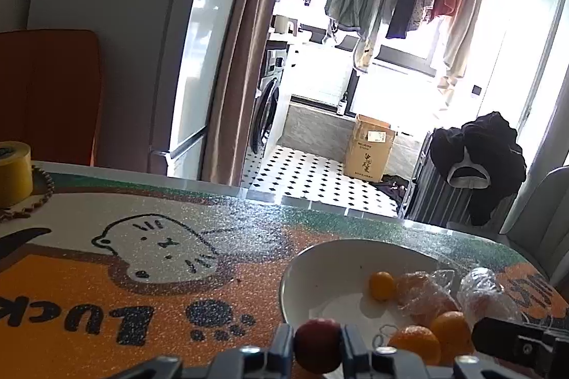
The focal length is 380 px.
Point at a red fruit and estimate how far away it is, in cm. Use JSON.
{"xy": [316, 343], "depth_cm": 13.7}
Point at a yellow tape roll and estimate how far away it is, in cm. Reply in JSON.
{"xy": [1, 168], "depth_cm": 28.5}
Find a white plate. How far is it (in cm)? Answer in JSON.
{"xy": [325, 281], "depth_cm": 31.8}
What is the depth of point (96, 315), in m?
0.240
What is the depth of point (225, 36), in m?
1.035
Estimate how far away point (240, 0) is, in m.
0.981
